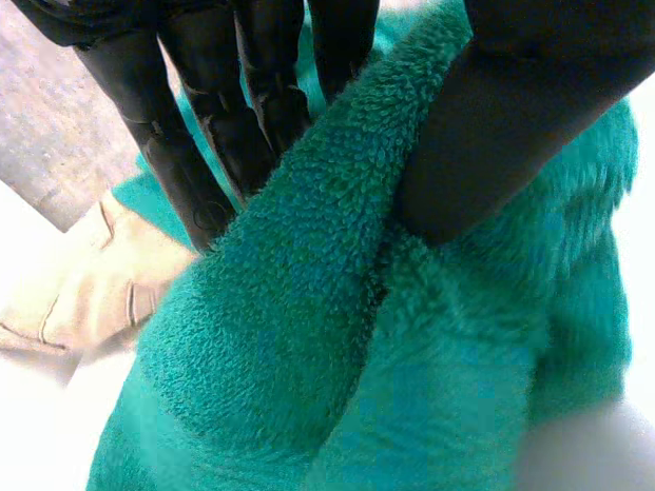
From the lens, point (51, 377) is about 33.2 cm away.
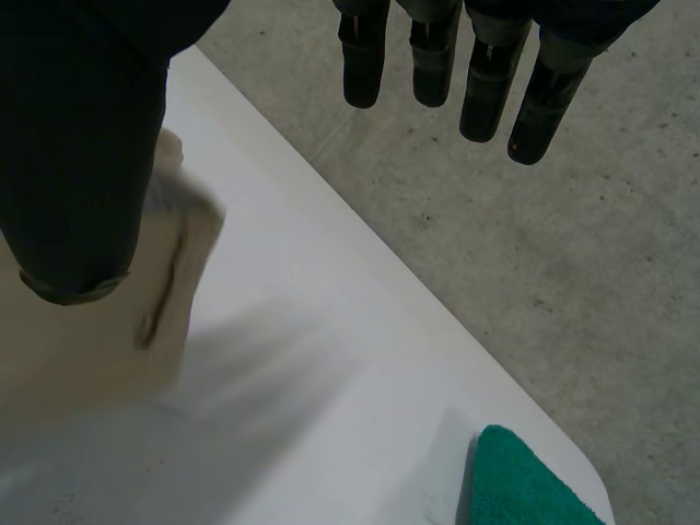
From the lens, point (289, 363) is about 31.8 cm away.
